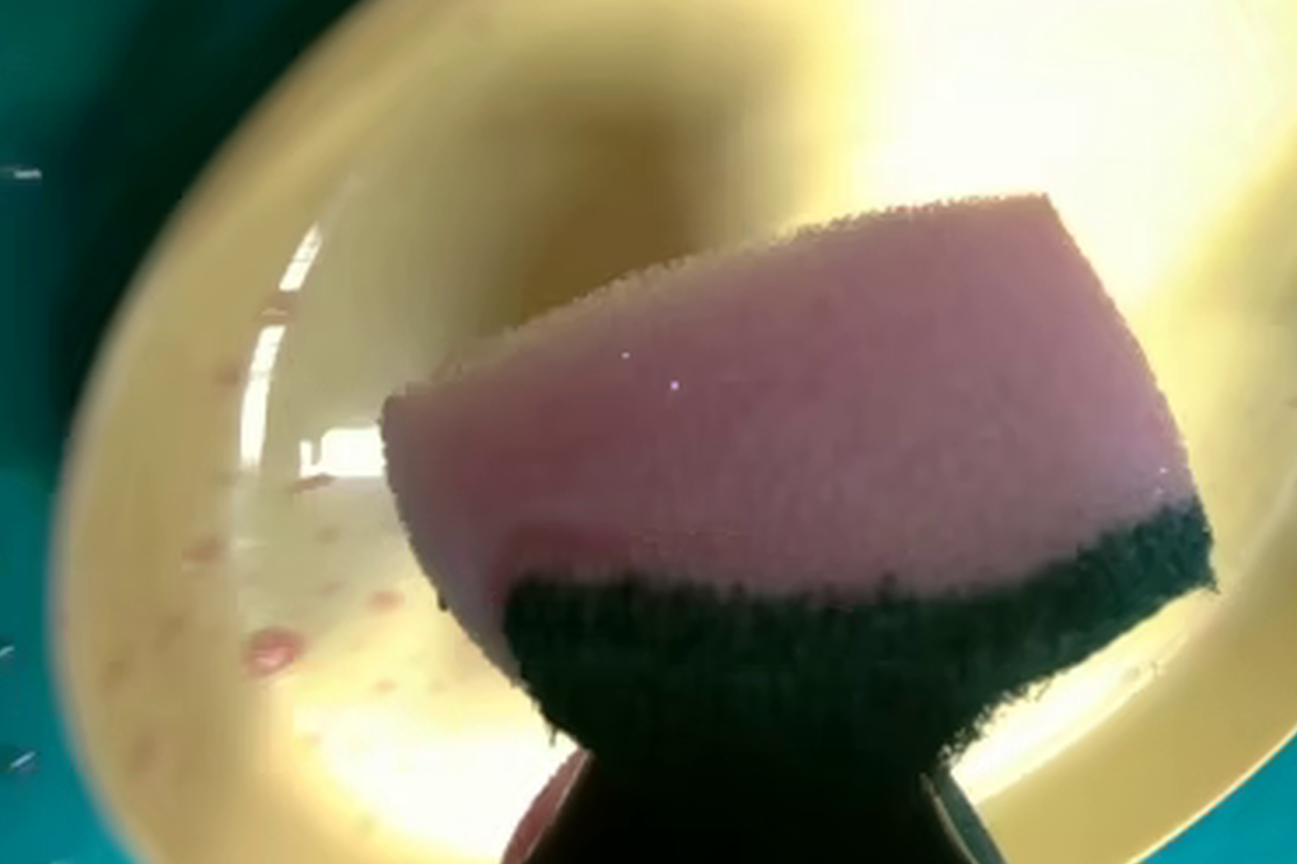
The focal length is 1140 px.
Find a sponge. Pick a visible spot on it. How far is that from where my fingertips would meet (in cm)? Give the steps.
Where the fingertips would meet: at (732, 688), depth ≈ 9.5 cm
Sponge: at (798, 498), depth ≈ 7.0 cm
Forward = object depth - fingertip depth = 7.0 - 9.5 = -2.5 cm
Right of the fingertips ≈ 0.4 cm
Down from the fingertips ≈ -2.1 cm
Straight-line distance = sqrt(forward^2 + right^2 + down^2) = sqrt((-2.5)^2 + 0.4^2 + (-2.1)^2) = 3.3 cm
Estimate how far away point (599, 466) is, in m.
0.072
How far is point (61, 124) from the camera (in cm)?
10.7
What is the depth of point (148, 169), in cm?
11.1
